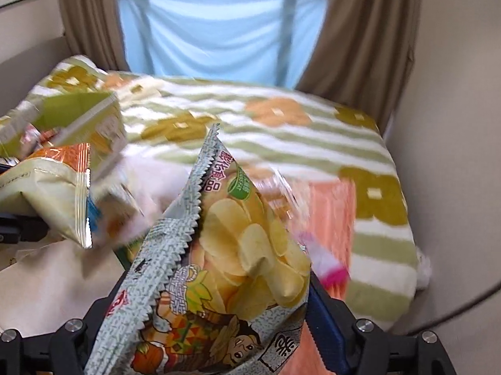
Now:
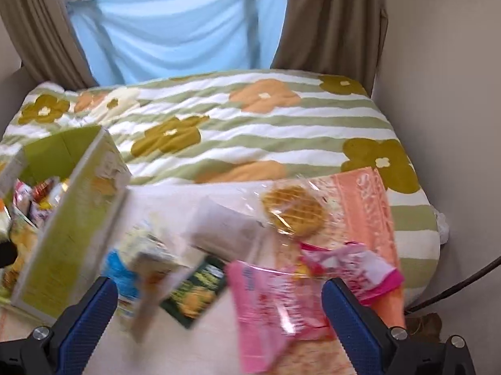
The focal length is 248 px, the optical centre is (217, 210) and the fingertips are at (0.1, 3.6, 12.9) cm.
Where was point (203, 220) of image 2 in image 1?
[175, 188]
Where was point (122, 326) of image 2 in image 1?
[74, 254]
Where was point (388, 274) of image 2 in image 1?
[333, 270]
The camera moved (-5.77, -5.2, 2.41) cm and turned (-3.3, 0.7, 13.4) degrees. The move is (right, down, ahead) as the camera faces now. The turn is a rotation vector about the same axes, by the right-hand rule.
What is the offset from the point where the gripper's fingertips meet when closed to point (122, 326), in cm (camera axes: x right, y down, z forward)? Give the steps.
Same point in image 1: (74, 254)
Lens distortion: too large to triangulate
Depth ≈ 24.8 cm
Right of the camera ≈ -10.9 cm
Down from the camera ≈ 13.3 cm
Offset = (right, down, depth) - fingertips = (-10.9, 13.3, 24.8) - (0.1, 3.6, 12.9) = (-11.0, 9.7, 11.9) cm
Is that point where the fingertips would close? no
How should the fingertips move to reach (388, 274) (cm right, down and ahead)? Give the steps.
Same point in image 1: (333, 270)
Lens distortion: too large to triangulate
Depth ≈ 21.9 cm
Right of the camera ≈ 18.9 cm
Down from the camera ≈ 7.1 cm
Offset = (right, down, depth) - fingertips = (18.9, 7.1, 21.9) - (0.1, 3.6, 12.9) = (18.8, 3.5, 9.0) cm
Is that point where the fingertips would close? no
